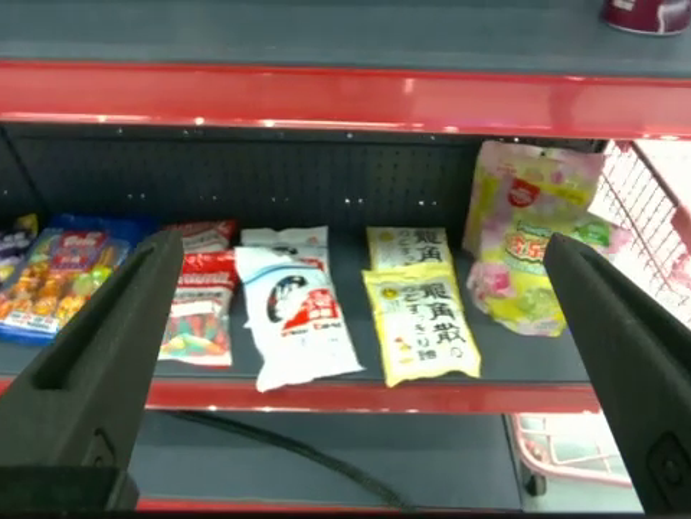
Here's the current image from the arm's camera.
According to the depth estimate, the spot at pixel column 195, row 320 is 23.7 inches from the camera.
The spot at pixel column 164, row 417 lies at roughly 35.3 inches from the camera.
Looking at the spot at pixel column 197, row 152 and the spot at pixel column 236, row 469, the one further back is the spot at pixel column 236, row 469.
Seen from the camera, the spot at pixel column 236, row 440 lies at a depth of 34.1 inches.
